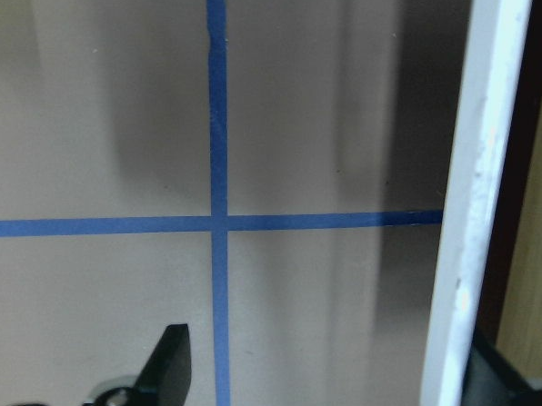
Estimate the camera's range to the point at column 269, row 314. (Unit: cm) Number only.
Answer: 30.3
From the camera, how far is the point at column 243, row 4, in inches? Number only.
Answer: 9.4
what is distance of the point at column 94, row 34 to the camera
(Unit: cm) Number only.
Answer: 23.3
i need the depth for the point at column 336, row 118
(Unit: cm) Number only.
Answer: 26.7
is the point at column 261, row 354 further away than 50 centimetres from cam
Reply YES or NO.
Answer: NO
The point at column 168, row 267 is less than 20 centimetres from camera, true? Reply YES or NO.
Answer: NO
